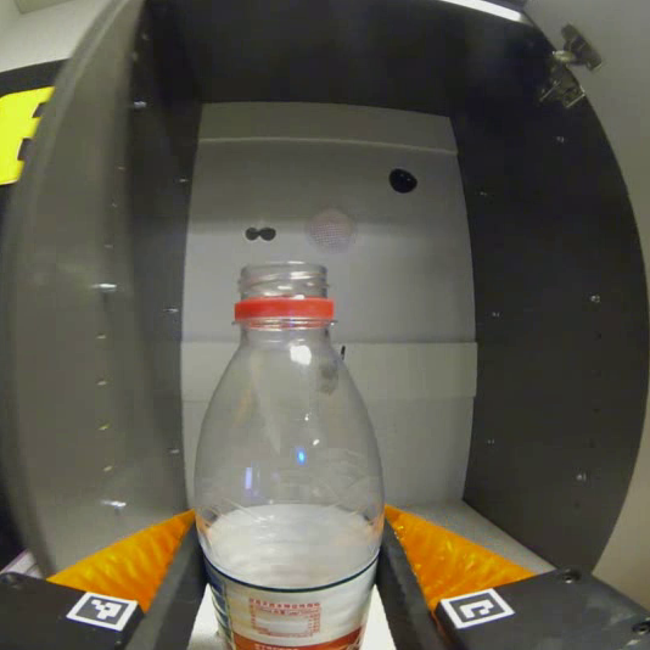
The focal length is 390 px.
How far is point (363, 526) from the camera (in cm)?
9.5
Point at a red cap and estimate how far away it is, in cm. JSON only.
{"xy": [259, 307], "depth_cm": 10.7}
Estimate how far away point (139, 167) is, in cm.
27.0
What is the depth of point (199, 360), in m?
0.42
